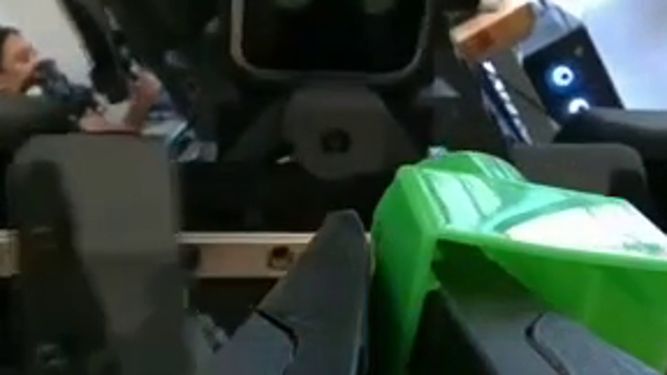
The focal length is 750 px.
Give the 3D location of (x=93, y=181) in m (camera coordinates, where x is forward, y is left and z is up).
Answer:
(0.135, 0.043, 0.001)

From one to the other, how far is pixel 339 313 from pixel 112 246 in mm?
71

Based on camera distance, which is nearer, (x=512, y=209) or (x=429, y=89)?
(x=512, y=209)

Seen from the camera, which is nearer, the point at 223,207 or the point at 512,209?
the point at 512,209

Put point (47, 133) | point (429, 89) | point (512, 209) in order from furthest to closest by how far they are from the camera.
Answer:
point (429, 89) → point (47, 133) → point (512, 209)

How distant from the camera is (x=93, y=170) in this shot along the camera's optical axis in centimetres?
13.5

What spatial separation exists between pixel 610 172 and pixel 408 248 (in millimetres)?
75

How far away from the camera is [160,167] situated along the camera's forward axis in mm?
137

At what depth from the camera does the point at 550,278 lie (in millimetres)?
82

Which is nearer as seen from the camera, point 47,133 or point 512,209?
point 512,209

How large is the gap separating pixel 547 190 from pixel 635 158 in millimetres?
68

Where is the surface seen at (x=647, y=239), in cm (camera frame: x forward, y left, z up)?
(8.6, -3.5, -0.6)

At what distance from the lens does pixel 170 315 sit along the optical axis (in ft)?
0.441

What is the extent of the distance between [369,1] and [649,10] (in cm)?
364.5

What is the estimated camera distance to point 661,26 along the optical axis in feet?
10.568

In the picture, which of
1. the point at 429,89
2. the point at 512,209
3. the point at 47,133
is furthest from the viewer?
the point at 429,89

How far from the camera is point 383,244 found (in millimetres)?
98

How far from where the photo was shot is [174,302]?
0.135m

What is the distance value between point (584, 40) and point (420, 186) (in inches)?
93.05

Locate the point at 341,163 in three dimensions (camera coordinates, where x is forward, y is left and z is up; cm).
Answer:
(16.7, -0.2, 0.6)

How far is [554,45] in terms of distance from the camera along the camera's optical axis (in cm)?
228.9

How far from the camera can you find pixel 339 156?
167mm

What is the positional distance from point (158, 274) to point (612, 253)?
0.081m
